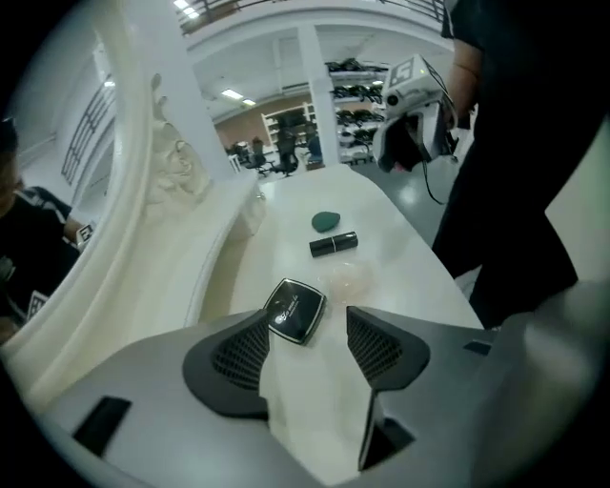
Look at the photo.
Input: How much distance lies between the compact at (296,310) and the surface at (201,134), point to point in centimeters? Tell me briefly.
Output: It's about 55.7 centimetres.
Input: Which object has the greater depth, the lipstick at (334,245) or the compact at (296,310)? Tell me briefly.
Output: The lipstick is the more distant one.
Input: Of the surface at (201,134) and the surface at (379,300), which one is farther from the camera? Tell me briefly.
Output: My answer is the surface at (201,134).
